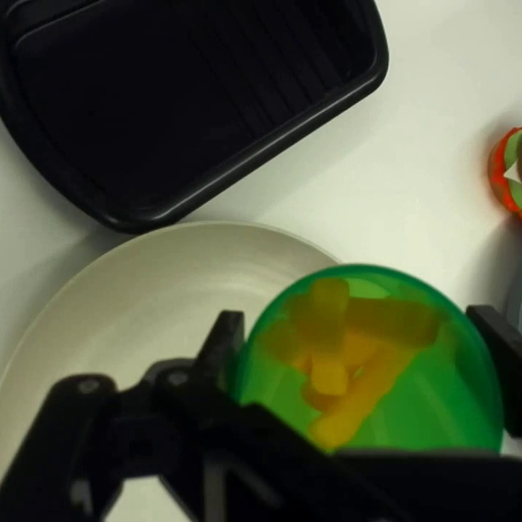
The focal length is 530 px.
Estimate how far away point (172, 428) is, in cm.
11.2
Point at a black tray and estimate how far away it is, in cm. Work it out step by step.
Pixel: (156, 93)
Edge pixels: (1, 116), (334, 116)
Span in pixels = 334 − 1 = 333 px
True span ≈ 18.9 cm
Distance = focal length × true span ÷ span in pixels = 530 × 18.9 ÷ 333 = 30.1 cm
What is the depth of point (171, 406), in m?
0.109
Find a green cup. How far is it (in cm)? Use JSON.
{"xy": [439, 408], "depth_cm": 13.6}
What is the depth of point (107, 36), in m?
0.318
